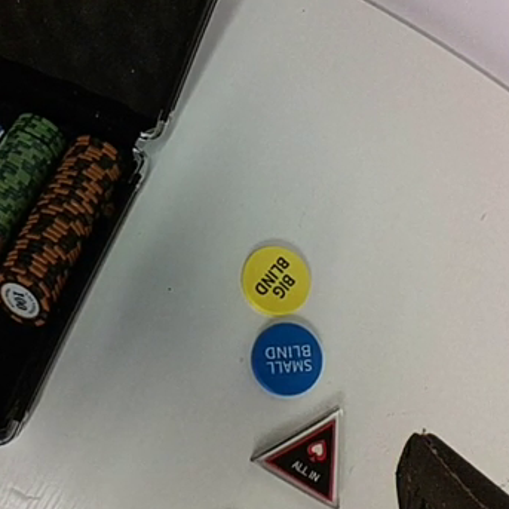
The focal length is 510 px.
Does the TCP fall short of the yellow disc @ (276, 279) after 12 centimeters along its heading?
yes
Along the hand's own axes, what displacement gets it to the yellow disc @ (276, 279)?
right 7 centimeters, down 11 centimeters and forward 23 centimeters
